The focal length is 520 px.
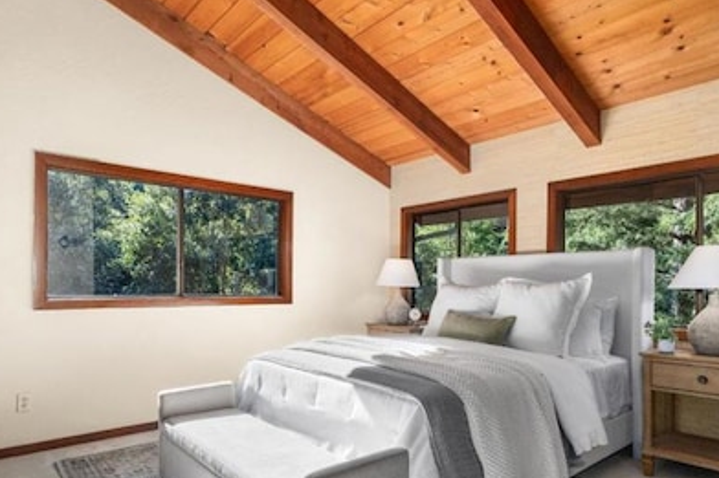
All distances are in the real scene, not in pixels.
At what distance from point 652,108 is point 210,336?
3.55m

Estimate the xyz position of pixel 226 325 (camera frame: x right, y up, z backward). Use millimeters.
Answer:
(-1080, -706, -4130)

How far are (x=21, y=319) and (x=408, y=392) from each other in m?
2.65

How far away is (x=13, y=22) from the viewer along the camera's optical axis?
335cm

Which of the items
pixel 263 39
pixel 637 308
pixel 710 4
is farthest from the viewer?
pixel 263 39

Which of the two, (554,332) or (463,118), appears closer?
(554,332)

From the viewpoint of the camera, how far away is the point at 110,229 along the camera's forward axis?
3676 millimetres

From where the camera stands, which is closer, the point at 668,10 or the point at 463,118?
the point at 668,10

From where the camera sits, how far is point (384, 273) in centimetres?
476

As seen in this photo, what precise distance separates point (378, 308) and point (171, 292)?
6.95ft

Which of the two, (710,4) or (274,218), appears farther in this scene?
(274,218)

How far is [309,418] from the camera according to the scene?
93.0 inches

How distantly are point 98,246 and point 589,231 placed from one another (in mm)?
3556

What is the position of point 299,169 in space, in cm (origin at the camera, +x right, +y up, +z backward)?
(-54, 62, -470)

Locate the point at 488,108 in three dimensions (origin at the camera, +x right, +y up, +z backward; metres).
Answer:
(0.98, 0.98, -3.99)

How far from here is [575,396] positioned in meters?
2.47

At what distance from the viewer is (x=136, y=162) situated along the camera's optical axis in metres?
3.76

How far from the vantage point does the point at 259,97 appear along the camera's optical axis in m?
4.41

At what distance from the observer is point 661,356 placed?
2835 millimetres

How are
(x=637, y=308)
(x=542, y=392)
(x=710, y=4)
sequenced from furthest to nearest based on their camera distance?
(x=637, y=308) → (x=710, y=4) → (x=542, y=392)

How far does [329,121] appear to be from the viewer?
4.80 metres

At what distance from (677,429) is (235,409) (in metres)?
2.72

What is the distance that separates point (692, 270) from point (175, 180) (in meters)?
3.45
